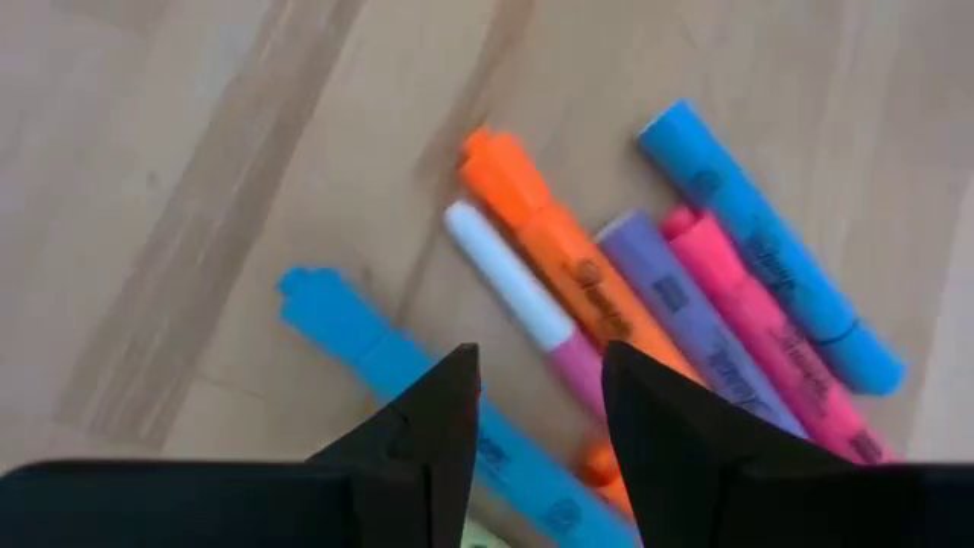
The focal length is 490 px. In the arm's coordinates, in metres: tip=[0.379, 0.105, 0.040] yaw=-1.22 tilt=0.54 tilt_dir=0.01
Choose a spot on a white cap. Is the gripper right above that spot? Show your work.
White cap: pixel (510, 282)
Where the gripper would land: (500, 355)
Gap right in the image ~ 0.000 m
Gap up in the image ~ 0.019 m
Image right, in the arm's axes = (cos(yaw), sin(yaw)) = (cos(-1.22), sin(-1.22)) = (0.344, -0.939)
Image up, in the arm's axes = (-sin(yaw), cos(yaw)) = (0.939, 0.344)
Move = gap right * image right + gap up * image up = 0.000 * (0.344, -0.939) + 0.019 * (0.939, 0.344) = (0.018, 0.007) m
Target = tip + move = (0.379, 0.105) + (0.018, 0.007) = (0.397, 0.112) m
Distance to move = sqrt(0.018**2 + 0.007**2) = 0.019 m
Lined up (within 0.02 m)? 0.019 < 0.02, so yes
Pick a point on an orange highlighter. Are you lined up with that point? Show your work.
Orange highlighter: pixel (556, 250)
Where the gripper would land: (500, 355)
Gap right in the image ~ 0.012 m
Gap up in the image ~ 0.029 m
Image right, in the arm's axes = (cos(yaw), sin(yaw)) = (cos(-1.22), sin(-1.22)) = (0.344, -0.939)
Image up, in the arm's axes = (-sin(yaw), cos(yaw)) = (0.939, 0.344)
Move = gap right * image right + gap up * image up = 0.012 * (0.344, -0.939) + 0.029 * (0.939, 0.344) = (0.031, -0.001) m
Target = tip + move = (0.379, 0.105) + (0.031, -0.001) = (0.410, 0.104) m
Distance to move = sqrt(0.031**2 + (-0.001)**2) = 0.031 m
Lined up (within 0.02 m)? 0.031 >= 0.02, so no
